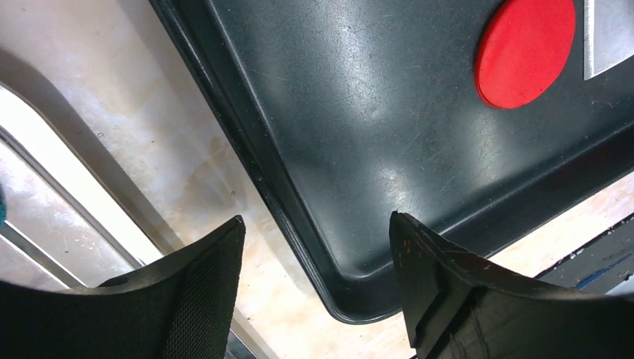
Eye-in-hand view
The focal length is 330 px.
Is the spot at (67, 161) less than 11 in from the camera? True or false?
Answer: true
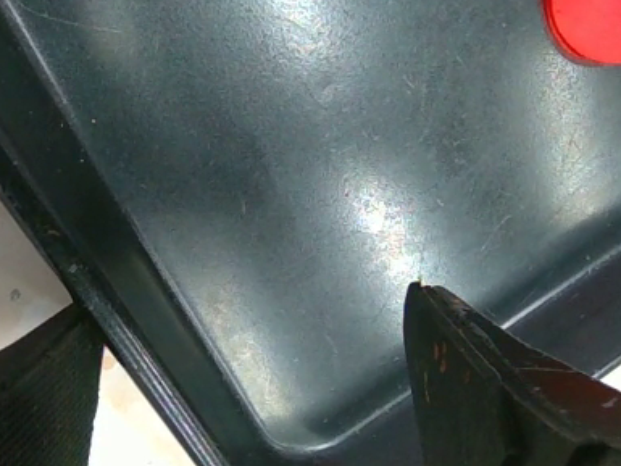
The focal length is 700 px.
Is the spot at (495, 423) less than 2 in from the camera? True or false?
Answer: false
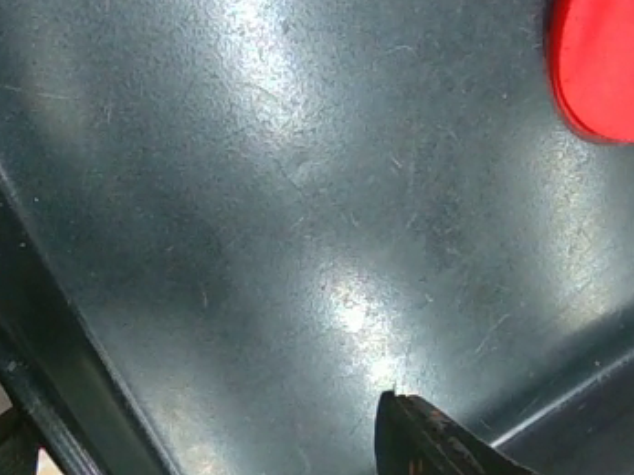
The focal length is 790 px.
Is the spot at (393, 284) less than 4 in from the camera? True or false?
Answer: false
